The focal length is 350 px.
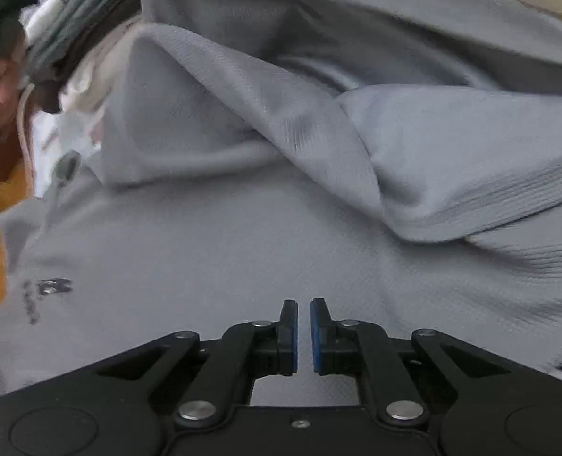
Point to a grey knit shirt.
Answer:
[258,242]

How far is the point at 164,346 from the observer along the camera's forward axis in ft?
0.273

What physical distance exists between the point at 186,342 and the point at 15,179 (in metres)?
0.900

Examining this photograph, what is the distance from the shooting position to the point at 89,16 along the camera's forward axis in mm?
410

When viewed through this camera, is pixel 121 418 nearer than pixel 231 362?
Yes

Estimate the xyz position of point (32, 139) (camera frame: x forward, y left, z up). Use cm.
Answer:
(66.3, 58.6, 20.7)

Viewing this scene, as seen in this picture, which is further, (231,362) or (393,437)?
(231,362)

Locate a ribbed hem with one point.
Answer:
(518,194)

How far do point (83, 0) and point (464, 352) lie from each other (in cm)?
60.7

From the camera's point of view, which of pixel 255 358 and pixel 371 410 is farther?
pixel 255 358

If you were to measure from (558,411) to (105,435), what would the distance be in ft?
0.267

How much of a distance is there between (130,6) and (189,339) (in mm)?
555

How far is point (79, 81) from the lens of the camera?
0.445 m

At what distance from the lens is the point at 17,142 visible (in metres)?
0.706

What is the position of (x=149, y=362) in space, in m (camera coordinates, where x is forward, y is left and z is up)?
(0.078, 0.033, -0.033)

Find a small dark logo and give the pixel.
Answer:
[48, 286]

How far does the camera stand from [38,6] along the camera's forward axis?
36.0 cm

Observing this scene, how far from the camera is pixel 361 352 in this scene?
0.264 ft

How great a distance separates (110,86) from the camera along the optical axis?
49.2 centimetres

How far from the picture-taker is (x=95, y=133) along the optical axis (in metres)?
0.468
